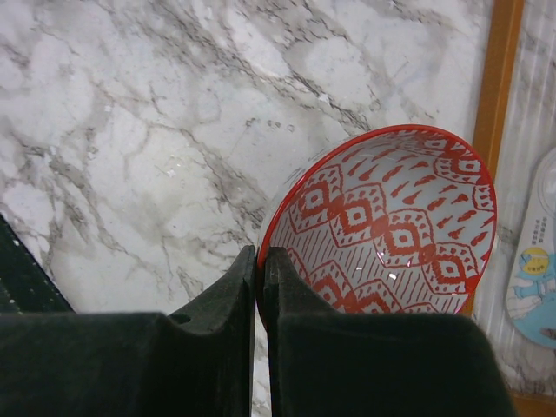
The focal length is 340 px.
the surface at (144,253) depth value ... 31.8 centimetres.
dist the surface at (438,307) to the surface at (530,175) ... 17.2 centimetres.
the surface at (530,175) distance from viewpoint ... 27.3 centimetres.
the surface at (156,234) camera distance ... 31.5 centimetres.
viewer distance to the surface at (361,97) ... 28.5 centimetres.
depth at the surface at (438,307) ... 17.8 centimetres.
